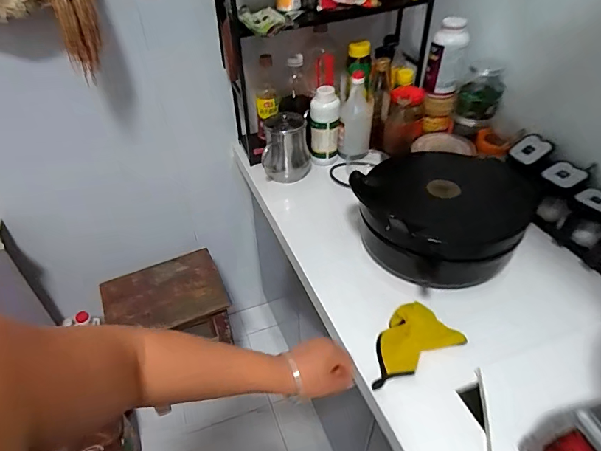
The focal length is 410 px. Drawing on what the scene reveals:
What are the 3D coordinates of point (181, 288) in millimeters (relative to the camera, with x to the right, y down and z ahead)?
(-367, 192, 1211)

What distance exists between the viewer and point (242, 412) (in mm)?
1422

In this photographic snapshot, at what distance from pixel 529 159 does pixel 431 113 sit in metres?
0.279

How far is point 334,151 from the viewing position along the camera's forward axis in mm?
1105

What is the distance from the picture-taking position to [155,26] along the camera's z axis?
98.5cm

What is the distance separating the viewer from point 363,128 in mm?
1080

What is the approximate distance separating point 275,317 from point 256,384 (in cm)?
124.3

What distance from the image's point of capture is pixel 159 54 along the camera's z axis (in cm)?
105.7

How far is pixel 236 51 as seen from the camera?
3.141ft

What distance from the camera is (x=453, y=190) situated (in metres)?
0.812

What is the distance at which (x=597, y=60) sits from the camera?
0.884m

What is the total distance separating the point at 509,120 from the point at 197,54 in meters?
0.798

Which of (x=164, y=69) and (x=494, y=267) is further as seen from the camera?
(x=164, y=69)

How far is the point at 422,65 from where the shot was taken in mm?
1118

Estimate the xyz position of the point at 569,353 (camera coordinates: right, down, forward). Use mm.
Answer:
(413, 200, 681)

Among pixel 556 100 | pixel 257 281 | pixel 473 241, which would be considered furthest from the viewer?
pixel 257 281

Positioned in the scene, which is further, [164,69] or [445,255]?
[164,69]

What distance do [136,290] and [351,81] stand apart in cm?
85.9

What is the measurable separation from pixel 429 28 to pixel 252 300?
116.2cm

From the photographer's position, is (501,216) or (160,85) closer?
(501,216)

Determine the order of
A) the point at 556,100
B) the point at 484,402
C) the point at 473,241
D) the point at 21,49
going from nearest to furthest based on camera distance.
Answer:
the point at 484,402 → the point at 473,241 → the point at 21,49 → the point at 556,100

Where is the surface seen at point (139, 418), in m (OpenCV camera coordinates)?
(-0.566, 0.678, 1.369)

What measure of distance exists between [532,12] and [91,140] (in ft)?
3.896
